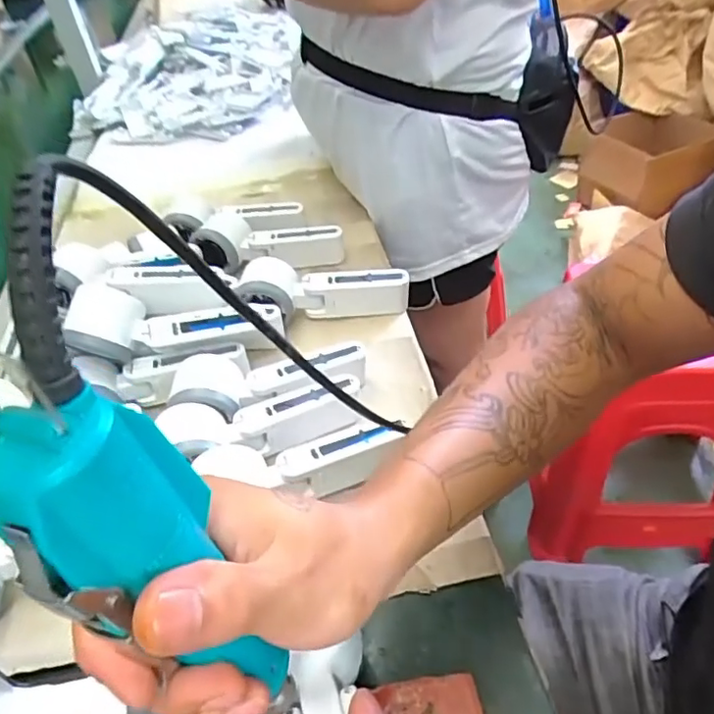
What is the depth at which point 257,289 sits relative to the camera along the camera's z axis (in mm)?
567

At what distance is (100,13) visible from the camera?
7.892 feet

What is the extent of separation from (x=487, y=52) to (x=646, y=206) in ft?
4.913

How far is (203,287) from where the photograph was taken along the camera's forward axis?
539 millimetres

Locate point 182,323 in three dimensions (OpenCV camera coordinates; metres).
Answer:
(-0.148, -0.029, 0.508)

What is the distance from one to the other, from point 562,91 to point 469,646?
0.636 meters

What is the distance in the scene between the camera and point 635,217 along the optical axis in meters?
1.816

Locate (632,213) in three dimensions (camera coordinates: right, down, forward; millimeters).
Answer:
(846, -442, 1838)

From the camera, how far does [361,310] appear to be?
0.598 m

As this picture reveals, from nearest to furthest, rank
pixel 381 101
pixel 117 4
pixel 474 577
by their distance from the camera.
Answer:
1. pixel 474 577
2. pixel 381 101
3. pixel 117 4

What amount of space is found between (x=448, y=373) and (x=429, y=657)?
0.682 m

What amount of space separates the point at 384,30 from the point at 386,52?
0.035m

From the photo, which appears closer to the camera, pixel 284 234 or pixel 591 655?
pixel 591 655

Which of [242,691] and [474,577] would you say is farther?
[474,577]

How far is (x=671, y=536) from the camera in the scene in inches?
41.39

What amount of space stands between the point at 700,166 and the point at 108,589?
6.985ft

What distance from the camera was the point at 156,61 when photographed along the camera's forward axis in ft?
3.792

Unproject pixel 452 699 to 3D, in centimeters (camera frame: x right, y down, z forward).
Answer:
(4.9, 17.7, 30.8)

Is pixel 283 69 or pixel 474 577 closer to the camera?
pixel 474 577

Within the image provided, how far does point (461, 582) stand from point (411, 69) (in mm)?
490

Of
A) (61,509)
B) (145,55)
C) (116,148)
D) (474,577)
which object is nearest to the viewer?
(61,509)

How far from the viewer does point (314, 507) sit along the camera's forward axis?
0.774ft

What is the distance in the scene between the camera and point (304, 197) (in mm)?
813
